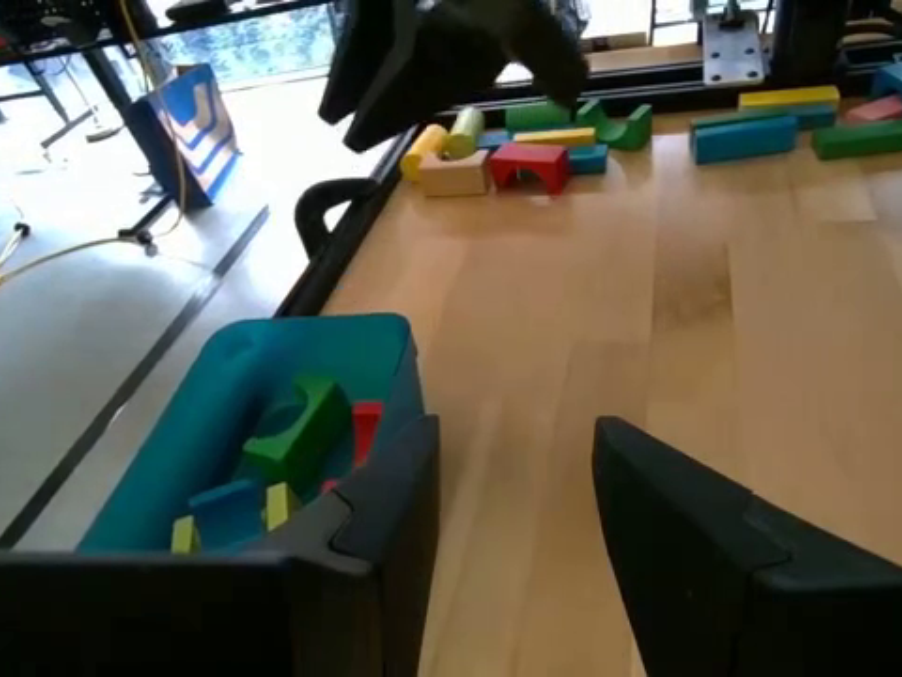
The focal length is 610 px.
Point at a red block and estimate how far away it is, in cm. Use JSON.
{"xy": [540, 158], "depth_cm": 50.8}
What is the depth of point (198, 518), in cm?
29.1
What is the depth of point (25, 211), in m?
3.193
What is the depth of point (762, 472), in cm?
29.0
